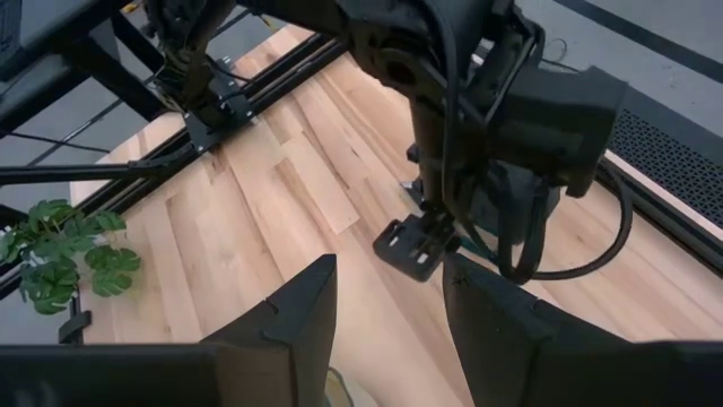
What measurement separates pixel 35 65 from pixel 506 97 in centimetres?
121.0

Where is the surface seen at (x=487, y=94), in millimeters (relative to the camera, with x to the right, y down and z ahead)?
(74, -64, 209)

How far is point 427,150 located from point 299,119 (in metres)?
0.399

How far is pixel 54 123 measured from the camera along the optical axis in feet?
8.315

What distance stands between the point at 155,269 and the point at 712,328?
699 millimetres

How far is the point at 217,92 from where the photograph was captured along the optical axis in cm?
66.6

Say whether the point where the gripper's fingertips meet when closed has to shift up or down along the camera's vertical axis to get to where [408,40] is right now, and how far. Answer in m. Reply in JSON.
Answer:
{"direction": "up", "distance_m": 0.107}

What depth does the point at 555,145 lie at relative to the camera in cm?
20.6

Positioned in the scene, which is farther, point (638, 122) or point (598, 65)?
point (598, 65)

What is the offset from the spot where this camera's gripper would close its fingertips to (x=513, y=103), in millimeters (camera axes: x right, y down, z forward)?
(78, -77, 99)

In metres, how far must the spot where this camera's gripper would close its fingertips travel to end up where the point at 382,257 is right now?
0.207

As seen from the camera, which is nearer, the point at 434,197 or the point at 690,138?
the point at 434,197

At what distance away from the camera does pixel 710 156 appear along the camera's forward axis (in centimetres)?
54.4

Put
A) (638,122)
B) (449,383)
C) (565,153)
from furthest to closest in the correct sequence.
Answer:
1. (638,122)
2. (449,383)
3. (565,153)

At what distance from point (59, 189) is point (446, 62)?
82.8 centimetres

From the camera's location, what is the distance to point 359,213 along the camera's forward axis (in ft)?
1.668

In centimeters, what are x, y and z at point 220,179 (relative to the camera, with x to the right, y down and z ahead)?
(-23.5, -4.6, 62.8)

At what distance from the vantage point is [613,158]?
1.350ft

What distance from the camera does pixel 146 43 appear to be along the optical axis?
138.4cm

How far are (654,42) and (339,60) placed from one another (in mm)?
1436

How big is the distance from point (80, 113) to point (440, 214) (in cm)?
300.6

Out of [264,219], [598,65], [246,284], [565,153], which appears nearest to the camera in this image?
[565,153]

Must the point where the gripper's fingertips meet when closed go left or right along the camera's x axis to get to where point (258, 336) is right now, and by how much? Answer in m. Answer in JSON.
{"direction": "left", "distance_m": 0.027}

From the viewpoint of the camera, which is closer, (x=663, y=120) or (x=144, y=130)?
(x=663, y=120)

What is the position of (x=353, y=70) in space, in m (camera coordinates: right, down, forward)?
(-0.009, -0.236, 0.638)

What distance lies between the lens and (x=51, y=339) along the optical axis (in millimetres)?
594

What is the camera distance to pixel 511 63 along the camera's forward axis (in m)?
0.211
